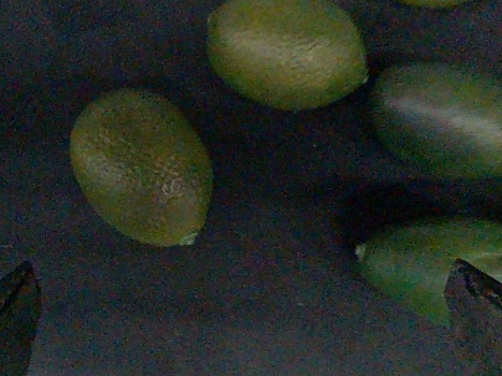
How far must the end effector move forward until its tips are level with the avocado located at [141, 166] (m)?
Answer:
0.119 meters
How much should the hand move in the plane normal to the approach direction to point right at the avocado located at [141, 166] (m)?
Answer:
Left: 0.031 meters; down: 0.045 meters
